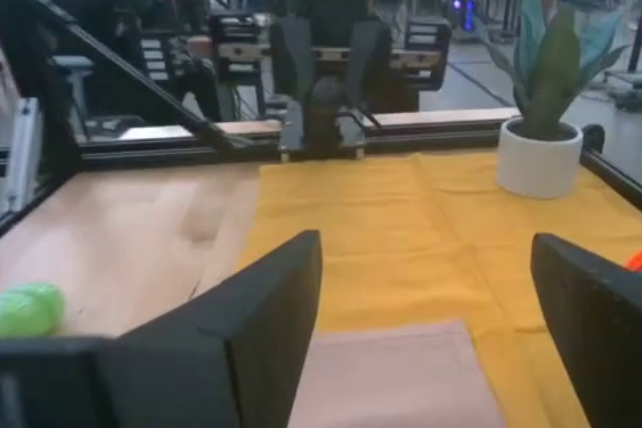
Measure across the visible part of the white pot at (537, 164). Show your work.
Actual size ≈ 9.5 cm
Edge pixels: (498, 153), (578, 164)
Apparent size = √((578 − 498)² + (164 − 153)²) = 81 px
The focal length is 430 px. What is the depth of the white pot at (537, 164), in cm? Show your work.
Distance from the camera = focal length × actual size / apparent size = 430 × 9.5 / 81 = 50.4 cm
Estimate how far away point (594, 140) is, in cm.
63.8
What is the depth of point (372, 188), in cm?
55.1
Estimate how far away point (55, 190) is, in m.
0.556
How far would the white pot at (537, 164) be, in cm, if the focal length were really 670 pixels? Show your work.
Distance from the camera = focal length × actual size / apparent size = 670 × 9.5 / 81 = 78.6 cm
